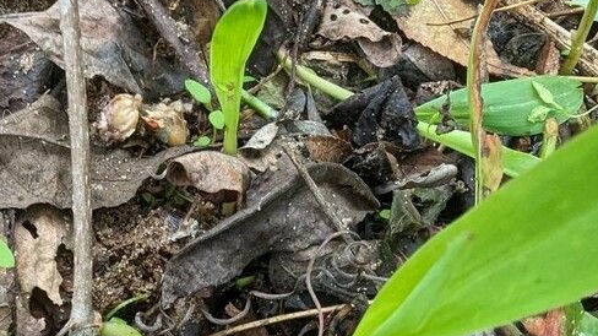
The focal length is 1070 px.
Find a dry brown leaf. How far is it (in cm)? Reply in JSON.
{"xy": [41, 250], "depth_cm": 29.9}
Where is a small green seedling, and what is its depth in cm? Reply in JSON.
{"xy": [234, 59], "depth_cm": 29.2}
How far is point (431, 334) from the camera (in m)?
0.209
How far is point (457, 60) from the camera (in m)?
0.358
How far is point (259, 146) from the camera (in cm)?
32.2
